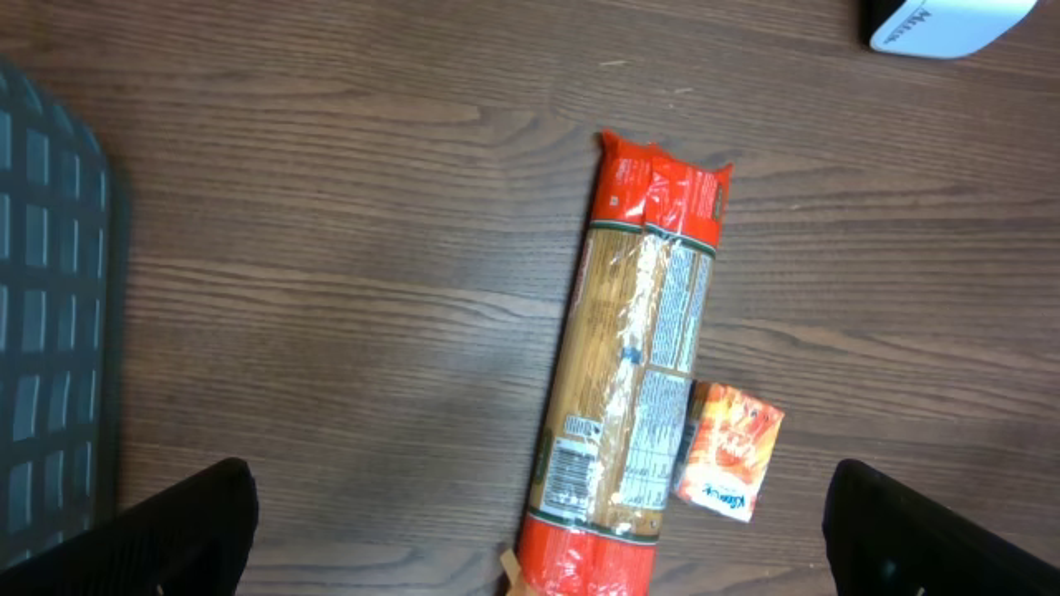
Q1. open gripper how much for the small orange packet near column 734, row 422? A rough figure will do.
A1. 6cm

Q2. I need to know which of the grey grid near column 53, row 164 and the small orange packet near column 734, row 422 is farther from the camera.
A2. the small orange packet

